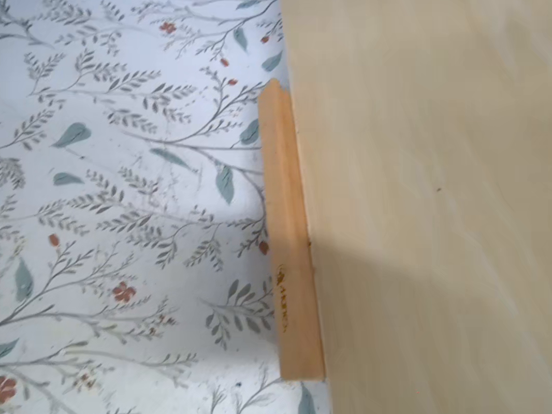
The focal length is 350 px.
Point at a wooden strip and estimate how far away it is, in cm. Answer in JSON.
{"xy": [296, 309], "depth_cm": 20.0}
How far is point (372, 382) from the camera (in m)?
0.164
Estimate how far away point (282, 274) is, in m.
0.208
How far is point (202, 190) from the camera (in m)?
0.284
